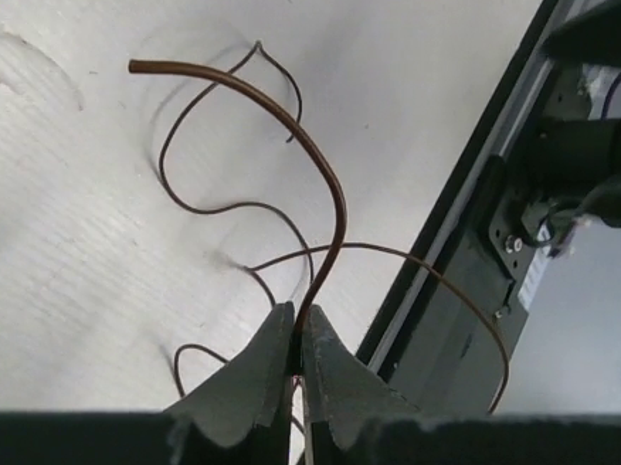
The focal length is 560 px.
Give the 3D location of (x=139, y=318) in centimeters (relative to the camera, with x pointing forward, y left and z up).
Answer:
(23.2, 7.2, -3.6)

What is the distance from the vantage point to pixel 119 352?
227mm

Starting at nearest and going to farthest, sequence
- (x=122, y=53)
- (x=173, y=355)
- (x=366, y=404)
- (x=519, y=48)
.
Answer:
(x=366, y=404), (x=122, y=53), (x=173, y=355), (x=519, y=48)

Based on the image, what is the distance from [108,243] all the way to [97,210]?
1.4 centimetres

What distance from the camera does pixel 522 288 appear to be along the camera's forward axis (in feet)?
1.518

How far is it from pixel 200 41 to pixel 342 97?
9.0 centimetres

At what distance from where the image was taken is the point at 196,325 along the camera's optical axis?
0.827 feet

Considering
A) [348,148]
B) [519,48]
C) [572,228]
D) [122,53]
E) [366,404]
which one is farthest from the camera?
[572,228]

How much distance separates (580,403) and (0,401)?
574 millimetres

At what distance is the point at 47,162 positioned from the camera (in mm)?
202

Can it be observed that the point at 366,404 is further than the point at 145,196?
No

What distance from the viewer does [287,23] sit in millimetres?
273

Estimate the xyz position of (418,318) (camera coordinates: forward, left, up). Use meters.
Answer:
(0.371, -0.072, -0.057)

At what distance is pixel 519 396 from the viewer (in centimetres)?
48.1

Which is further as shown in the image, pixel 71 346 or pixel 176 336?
pixel 176 336

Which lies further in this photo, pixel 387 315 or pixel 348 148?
pixel 387 315

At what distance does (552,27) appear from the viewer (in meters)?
0.468

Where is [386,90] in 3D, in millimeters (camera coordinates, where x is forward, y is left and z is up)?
(328, -44, 83)

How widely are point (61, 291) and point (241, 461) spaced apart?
0.188 m

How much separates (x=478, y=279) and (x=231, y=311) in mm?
219

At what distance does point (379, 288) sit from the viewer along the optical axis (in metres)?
0.342

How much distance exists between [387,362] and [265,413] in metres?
0.294

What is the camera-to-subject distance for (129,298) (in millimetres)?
228
